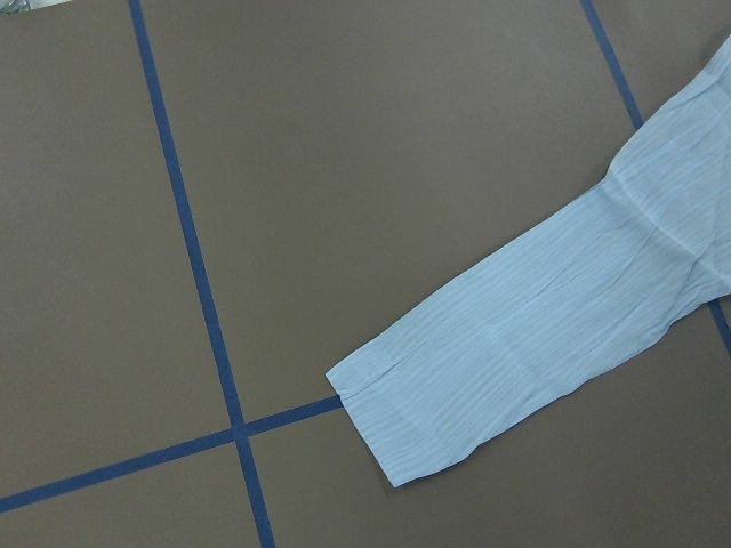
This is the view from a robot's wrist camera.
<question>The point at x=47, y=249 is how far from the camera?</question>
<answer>41.6 cm</answer>
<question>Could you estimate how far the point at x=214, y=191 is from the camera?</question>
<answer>43.4 cm</answer>
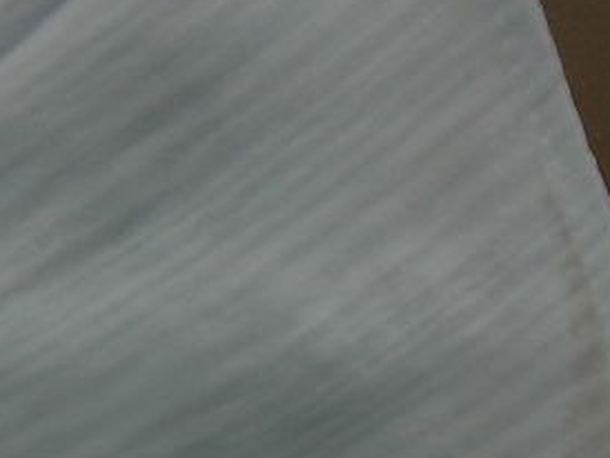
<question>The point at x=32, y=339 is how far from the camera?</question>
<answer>15.5 cm</answer>
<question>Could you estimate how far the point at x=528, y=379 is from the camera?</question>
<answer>15.6 cm</answer>
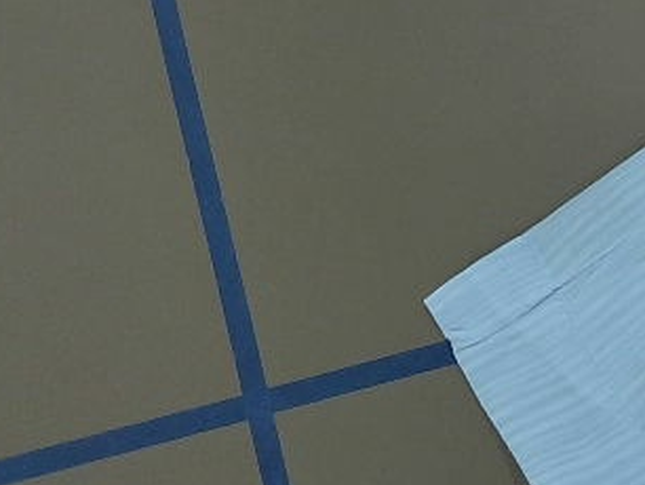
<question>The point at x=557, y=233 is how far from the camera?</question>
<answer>38.9 cm</answer>
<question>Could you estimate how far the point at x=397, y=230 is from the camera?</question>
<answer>39.5 cm</answer>
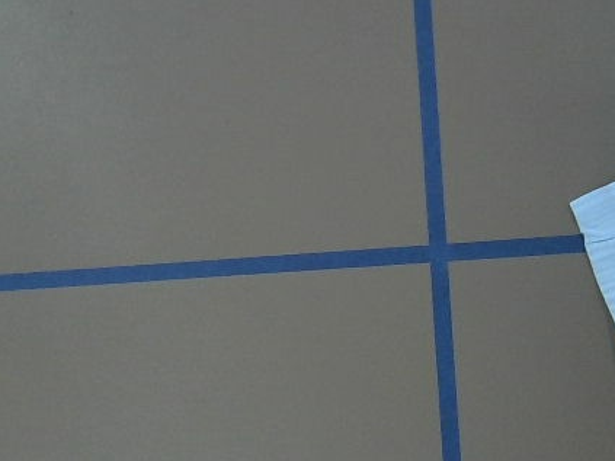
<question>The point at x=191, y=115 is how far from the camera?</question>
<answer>39.6 cm</answer>
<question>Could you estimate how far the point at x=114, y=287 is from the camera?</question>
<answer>39.3 cm</answer>
